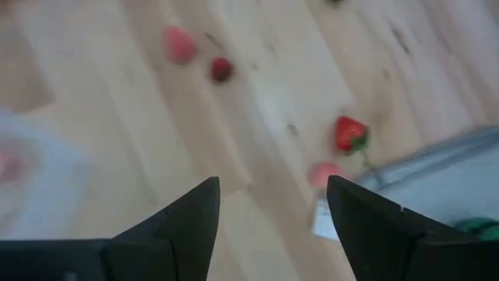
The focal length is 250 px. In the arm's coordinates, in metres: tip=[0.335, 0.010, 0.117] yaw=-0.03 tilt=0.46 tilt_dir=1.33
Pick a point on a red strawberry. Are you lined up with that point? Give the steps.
Red strawberry: pixel (352, 131)
Spot straight below the gripper: (247, 172)
Offset right in the picture: about 0.102 m
Offset up in the picture: about 0.040 m
Picture right, in the arm's axes = (cos(yaw), sin(yaw)) = (cos(-0.03), sin(-0.03)) = (1.000, -0.030)
Picture up, in the arm's axes = (-sin(yaw), cos(yaw)) = (0.030, 1.000)
Move = offset right * picture right + offset up * picture up = 0.102 * (1.000, -0.030) + 0.040 * (0.030, 1.000) = (0.103, 0.037) m
Goal = tip + move = (0.335, 0.010) + (0.103, 0.037) = (0.438, 0.047) m
Distance to move = sqrt(0.103^2 + 0.037^2) = 0.109 m
Lined up (within 0.02 m)? 0.109 >= 0.02, so no
